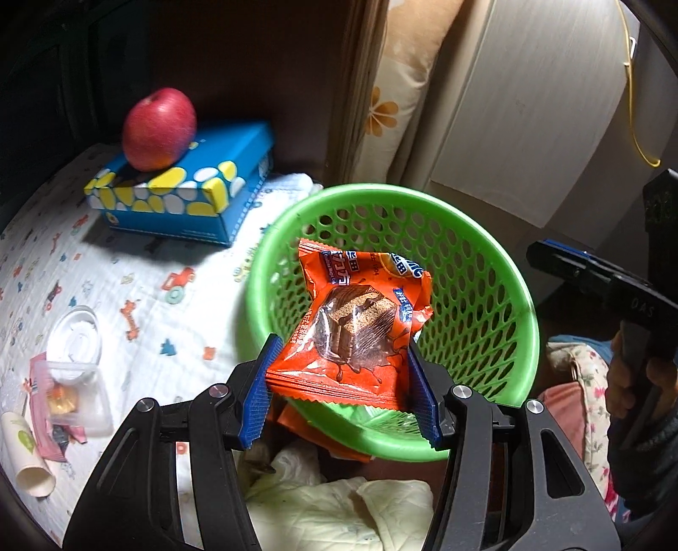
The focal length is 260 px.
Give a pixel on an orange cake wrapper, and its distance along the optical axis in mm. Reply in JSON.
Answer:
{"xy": [359, 330], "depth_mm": 107}

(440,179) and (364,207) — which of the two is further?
(440,179)

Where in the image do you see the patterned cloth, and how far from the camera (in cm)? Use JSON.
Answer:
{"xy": [140, 262], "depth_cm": 24.1}

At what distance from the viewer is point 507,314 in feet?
0.787

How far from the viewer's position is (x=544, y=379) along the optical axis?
1.864 ft

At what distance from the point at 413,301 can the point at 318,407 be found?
0.267 ft

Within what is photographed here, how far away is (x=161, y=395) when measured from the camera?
0.165m

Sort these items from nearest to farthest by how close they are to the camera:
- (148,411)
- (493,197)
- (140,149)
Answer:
(148,411), (140,149), (493,197)

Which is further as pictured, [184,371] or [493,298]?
[493,298]

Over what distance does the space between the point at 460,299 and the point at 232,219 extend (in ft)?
0.943

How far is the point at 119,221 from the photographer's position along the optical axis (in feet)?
0.803

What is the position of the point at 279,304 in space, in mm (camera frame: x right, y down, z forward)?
(-57, 28, 237)

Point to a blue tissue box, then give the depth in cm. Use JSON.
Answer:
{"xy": [186, 186], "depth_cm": 19.2}

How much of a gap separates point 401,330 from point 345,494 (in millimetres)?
415

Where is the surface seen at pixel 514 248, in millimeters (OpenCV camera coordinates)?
(502, -74, 634)

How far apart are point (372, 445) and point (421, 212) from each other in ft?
0.816

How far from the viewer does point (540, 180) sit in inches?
17.89

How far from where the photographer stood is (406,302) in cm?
11.5

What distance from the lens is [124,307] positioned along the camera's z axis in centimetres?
20.6

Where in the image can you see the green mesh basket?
[499, 271]

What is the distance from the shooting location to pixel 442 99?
0.489 metres

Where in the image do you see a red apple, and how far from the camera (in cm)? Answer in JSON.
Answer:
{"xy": [158, 127], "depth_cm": 16.9}

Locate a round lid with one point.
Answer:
(74,335)
